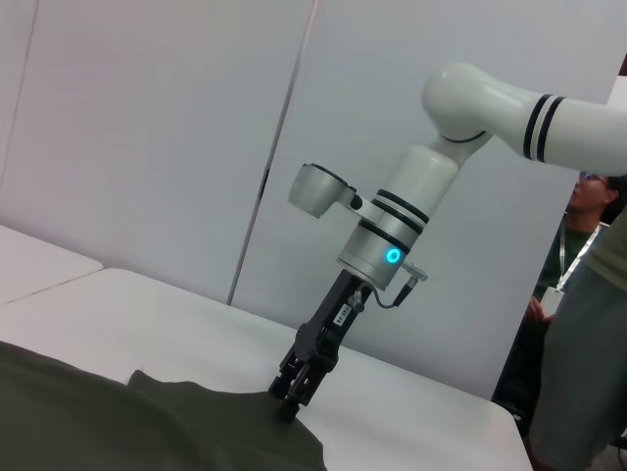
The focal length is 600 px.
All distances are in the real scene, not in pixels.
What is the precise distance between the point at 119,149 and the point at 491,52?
515 mm

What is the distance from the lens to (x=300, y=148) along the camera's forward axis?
2.632 ft

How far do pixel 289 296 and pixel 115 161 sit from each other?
0.31m

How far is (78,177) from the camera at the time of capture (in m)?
0.87

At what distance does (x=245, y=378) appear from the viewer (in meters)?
0.64

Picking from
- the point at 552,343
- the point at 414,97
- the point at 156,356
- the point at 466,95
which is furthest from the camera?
the point at 552,343

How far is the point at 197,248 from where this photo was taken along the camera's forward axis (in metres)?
0.85

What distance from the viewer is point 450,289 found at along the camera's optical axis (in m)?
0.80

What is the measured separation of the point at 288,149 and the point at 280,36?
0.14m

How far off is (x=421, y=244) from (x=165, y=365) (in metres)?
0.37

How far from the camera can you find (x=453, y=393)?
0.77 m

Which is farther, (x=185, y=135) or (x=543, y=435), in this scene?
(x=543, y=435)

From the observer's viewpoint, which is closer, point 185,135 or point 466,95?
point 466,95

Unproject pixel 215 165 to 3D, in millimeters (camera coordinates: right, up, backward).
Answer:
(-128, 102, -828)

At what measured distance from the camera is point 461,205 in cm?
77.5

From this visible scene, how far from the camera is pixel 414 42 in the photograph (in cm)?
75.4

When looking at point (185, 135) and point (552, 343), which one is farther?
point (552, 343)

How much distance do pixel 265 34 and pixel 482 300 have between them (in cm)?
45.1

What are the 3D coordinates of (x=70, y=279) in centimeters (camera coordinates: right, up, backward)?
(-30.3, -5.1, -77.0)

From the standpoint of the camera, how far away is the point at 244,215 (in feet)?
2.73

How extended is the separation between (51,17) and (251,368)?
1.852 ft

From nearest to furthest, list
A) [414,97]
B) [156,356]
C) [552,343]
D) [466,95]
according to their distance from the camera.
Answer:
[466,95], [156,356], [414,97], [552,343]

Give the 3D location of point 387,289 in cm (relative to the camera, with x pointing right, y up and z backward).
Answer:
(10.9, -6.9, -81.1)
